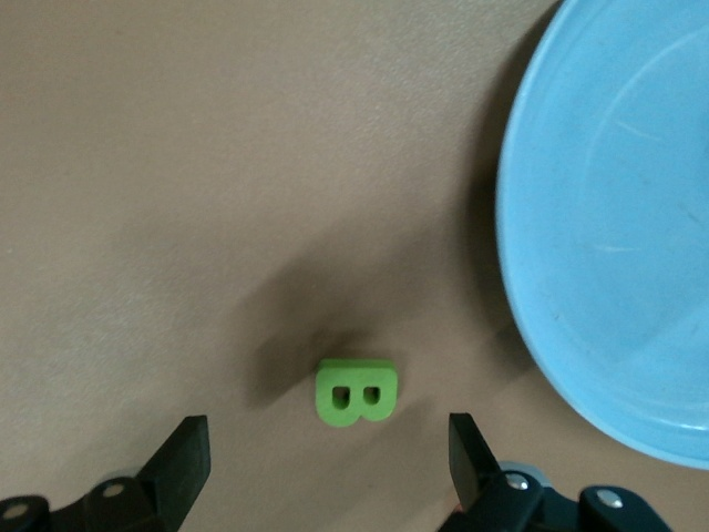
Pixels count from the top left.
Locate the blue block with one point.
I can't see the blue block here.

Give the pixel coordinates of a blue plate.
(620, 243)

